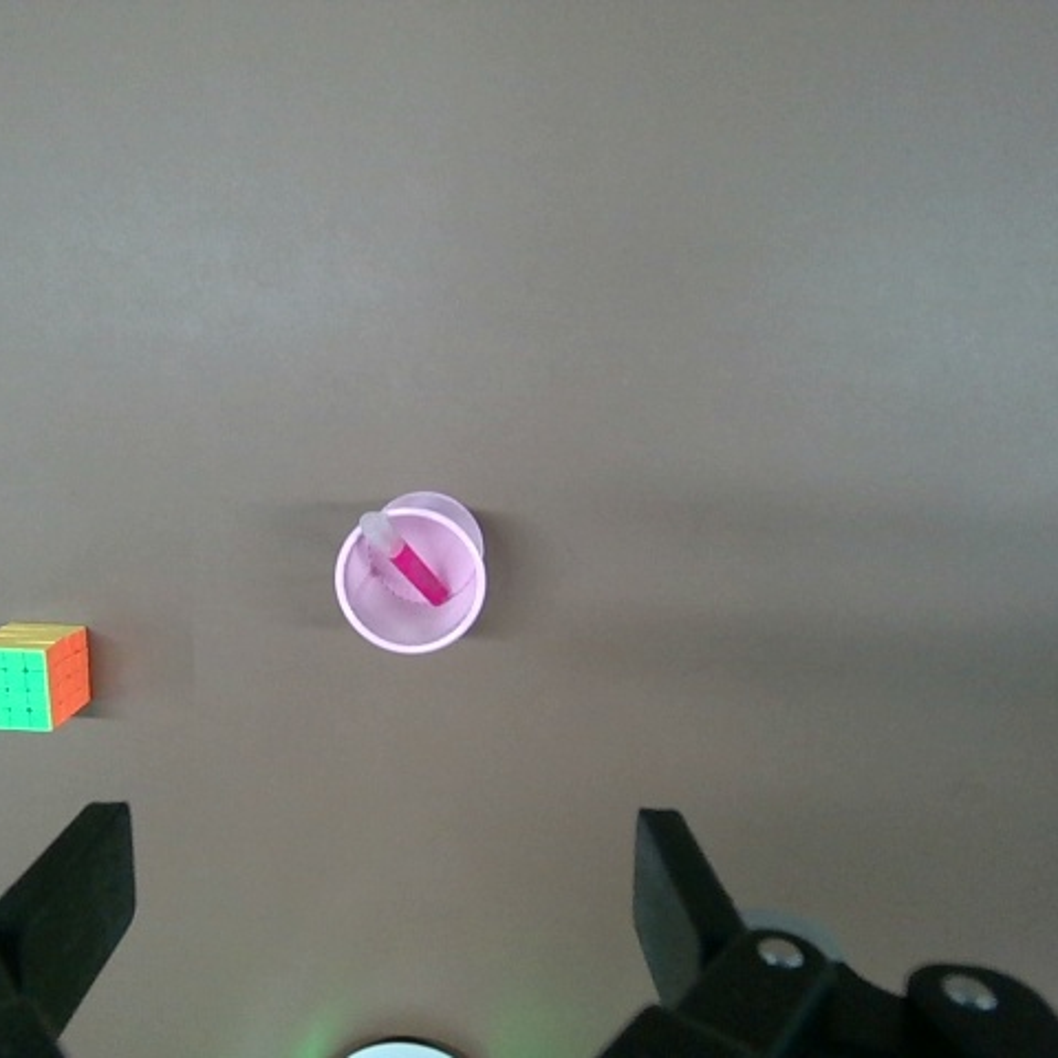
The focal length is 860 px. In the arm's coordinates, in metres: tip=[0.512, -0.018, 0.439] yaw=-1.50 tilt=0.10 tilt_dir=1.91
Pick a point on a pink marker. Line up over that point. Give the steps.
Pink marker: pixel (375, 523)
Spot straight below the gripper: (478, 574)
Gap right in the image ~ -0.060 m
Gap up in the image ~ 0.032 m
Image right, in the arm's axes = (cos(yaw), sin(yaw)) = (cos(-1.50), sin(-1.50)) = (0.071, -0.997)
Image up, in the arm's axes = (-sin(yaw), cos(yaw)) = (0.997, 0.071)
Move = gap right * image right + gap up * image up = -0.060 * (0.071, -0.997) + 0.032 * (0.997, 0.071) = (0.028, 0.062) m
New position = tip + move = (0.512, -0.018) + (0.028, 0.062) = (0.540, 0.044) m
Length of the move = sqrt(0.028**2 + 0.062**2) = 0.068 m
Lined up already (within 0.02 m)? 0.068 >= 0.02, so no
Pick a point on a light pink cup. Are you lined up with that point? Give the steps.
Light pink cup: pixel (380, 605)
Spot straight below the gripper: (478, 574)
Gap right in the image ~ -0.068 m
Gap up in the image ~ -0.028 m
Image right, in the arm's axes = (cos(yaw), sin(yaw)) = (cos(-1.50), sin(-1.50)) = (0.071, -0.997)
Image up, in the arm's axes = (-sin(yaw), cos(yaw)) = (0.997, 0.071)
Move = gap right * image right + gap up * image up = -0.068 * (0.071, -0.997) + (-0.028) * (0.997, 0.071) = (-0.033, 0.066) m
New position = tip + move = (0.512, -0.018) + (-0.033, 0.066) = (0.479, 0.048) m
Length of the move = sqrt((-0.033)**2 + 0.066**2) = 0.074 m
Lined up (within 0.02 m)? 0.074 >= 0.02, so no
